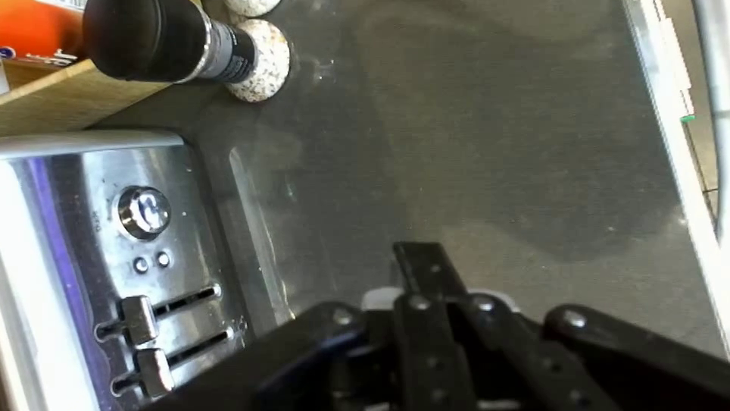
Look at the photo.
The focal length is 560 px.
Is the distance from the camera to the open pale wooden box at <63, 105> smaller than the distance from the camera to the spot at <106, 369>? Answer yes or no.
no

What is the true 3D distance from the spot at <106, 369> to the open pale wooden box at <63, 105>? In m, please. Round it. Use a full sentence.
Between the spot at <106, 369> and the open pale wooden box at <63, 105>, the distance is 0.23 m.

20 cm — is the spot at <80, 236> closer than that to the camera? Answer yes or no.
no

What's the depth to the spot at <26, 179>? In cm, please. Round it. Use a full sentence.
The spot at <26, 179> has a depth from the camera of 31 cm.

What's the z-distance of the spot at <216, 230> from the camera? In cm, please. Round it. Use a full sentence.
The z-distance from the camera to the spot at <216, 230> is 43 cm.

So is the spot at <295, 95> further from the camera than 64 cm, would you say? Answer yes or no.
no

